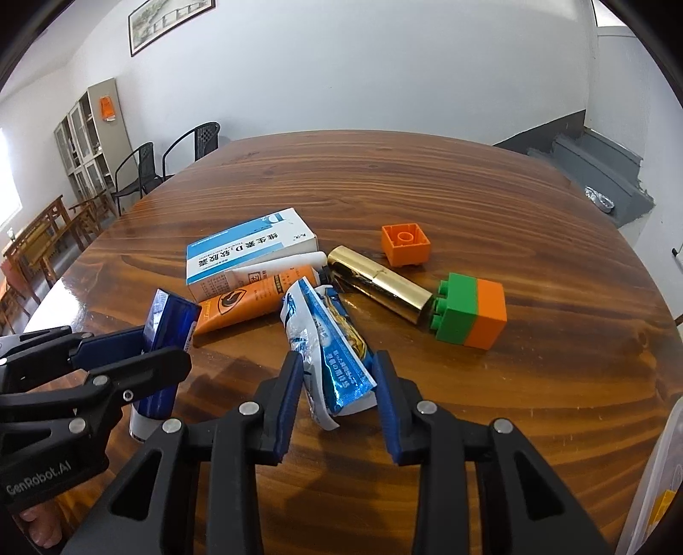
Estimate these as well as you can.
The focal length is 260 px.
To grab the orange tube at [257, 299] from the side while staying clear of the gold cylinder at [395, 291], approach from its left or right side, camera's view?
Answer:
left
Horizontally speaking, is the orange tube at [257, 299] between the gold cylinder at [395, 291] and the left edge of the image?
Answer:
yes
